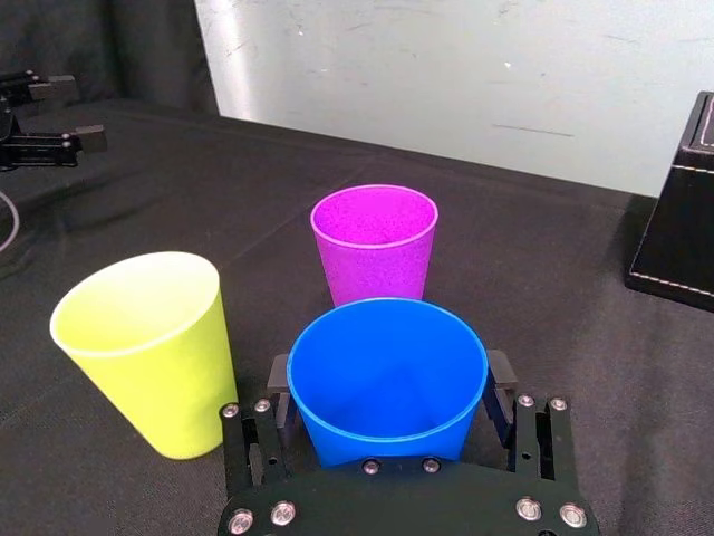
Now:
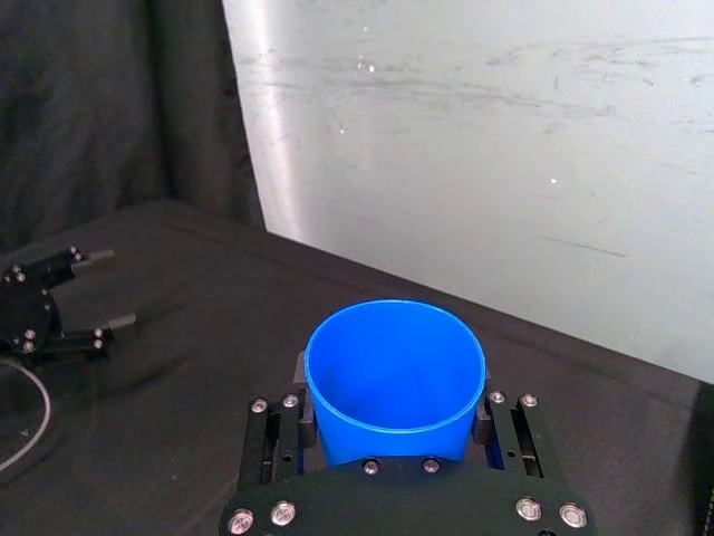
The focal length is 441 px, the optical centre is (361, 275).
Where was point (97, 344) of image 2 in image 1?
[65, 144]
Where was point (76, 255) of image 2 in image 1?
[33, 76]
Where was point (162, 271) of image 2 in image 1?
[122, 147]
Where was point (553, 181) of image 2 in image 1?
[507, 65]
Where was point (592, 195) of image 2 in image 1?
[542, 76]
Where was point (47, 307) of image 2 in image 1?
[8, 111]
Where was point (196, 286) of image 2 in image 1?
[160, 155]
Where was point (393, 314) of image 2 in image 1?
moved
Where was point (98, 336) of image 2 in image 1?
[66, 138]
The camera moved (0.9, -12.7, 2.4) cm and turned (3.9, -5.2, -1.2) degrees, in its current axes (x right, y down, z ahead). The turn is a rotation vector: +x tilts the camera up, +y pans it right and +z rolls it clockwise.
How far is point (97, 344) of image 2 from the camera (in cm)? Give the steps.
Same point in image 1: (65, 144)
Lens distortion: small
Corrected for the turn = (65, 144) rotated by (-3.9, 5.2, 1.2) degrees = (127, 177)
Parallax in y = 177 - 344 = -167 px
Pixels from centre = 177 - 275 = -98 px
Depth = (focal length × move down - pixels from centre × move ahead) / parallax = (441 × (-12.7) - (-98) × 2.4) / (-167) = (-5600.7 - (-235.2)) / (-167) = -5365.5 / (-167) = 32.1 cm
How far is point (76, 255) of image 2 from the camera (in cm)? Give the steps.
Same point in image 1: (33, 76)
Lens distortion: small
Corrected for the turn = (33, 76) rotated by (-3.9, 5.2, 1.2) degrees = (103, 116)
Parallax in y = 116 - 255 = -139 px
Pixels from centre = 116 - 275 = -159 px
Depth = (focal length × move down - pixels from centre × move ahead) / parallax = (441 × (-12.7) - (-159) × 2.4) / (-139) = (-5600.7 - (-381.6)) / (-139) = -5219.1 / (-139) = 37.5 cm
